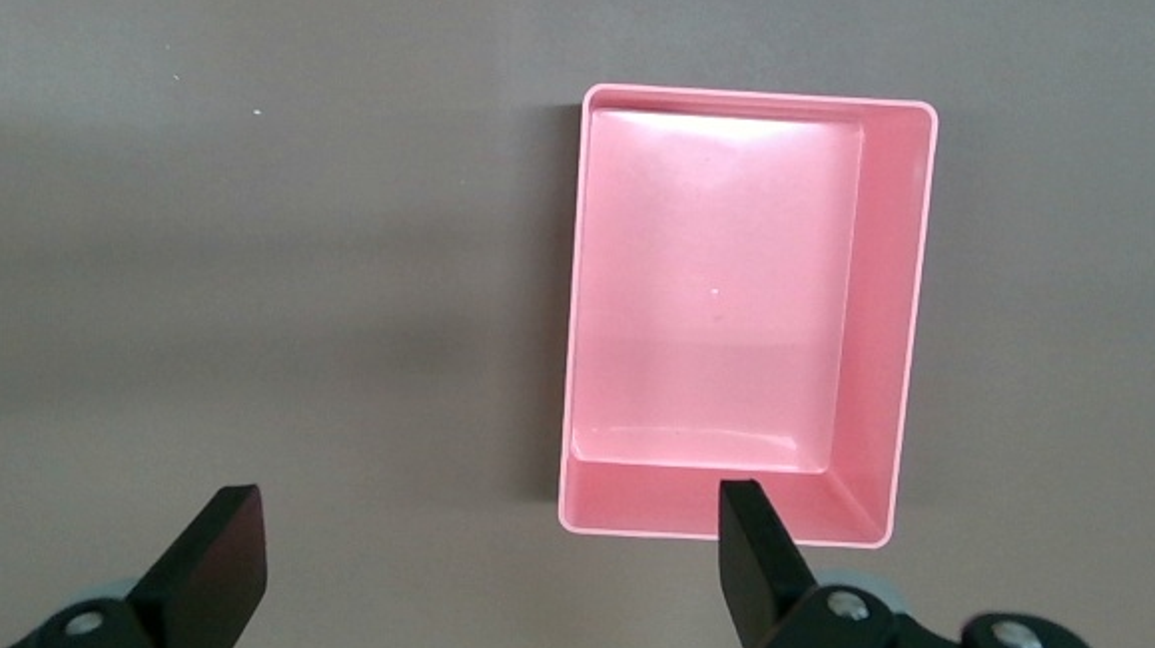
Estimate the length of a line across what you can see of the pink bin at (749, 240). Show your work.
Actual size ≈ 25.6 cm
Opposite edges: (571, 306), (911, 327)
Size in the image = √((911 - 571)² + (327 - 306)²) = 341 px
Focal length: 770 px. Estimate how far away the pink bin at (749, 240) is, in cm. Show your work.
Depth = focal length · actual size / size in the image = 770 · 25.6 / 341 = 57.8 cm
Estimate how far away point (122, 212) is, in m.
0.635
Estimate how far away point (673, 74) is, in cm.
61.3
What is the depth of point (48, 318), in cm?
64.6
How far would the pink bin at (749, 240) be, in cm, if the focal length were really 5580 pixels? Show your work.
Depth = focal length · actual size / size in the image = 5580 · 25.6 / 341 = 418.9 cm
